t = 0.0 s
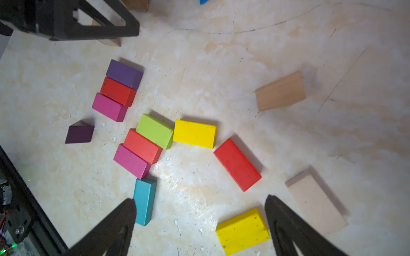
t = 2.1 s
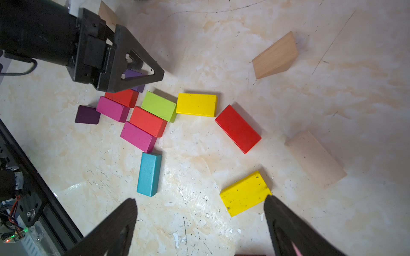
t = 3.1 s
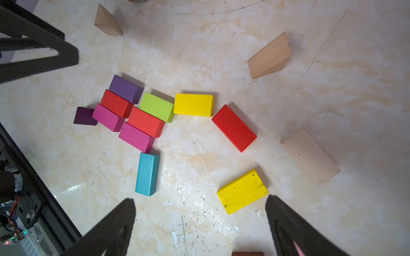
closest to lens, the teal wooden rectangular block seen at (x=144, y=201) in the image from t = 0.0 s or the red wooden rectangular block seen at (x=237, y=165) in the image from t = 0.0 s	The red wooden rectangular block
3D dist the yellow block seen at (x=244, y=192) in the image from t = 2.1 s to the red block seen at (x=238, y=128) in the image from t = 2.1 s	7.9 centimetres
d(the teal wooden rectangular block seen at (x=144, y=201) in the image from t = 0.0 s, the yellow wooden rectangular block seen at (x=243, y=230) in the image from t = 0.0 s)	14.6 centimetres
